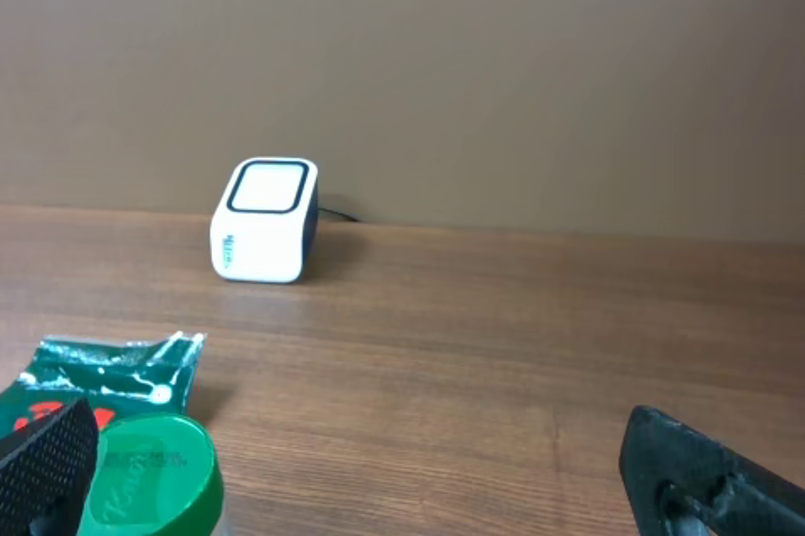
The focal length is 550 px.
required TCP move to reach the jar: left: 6.1 cm, then down: 6.4 cm, then forward: 4.4 cm
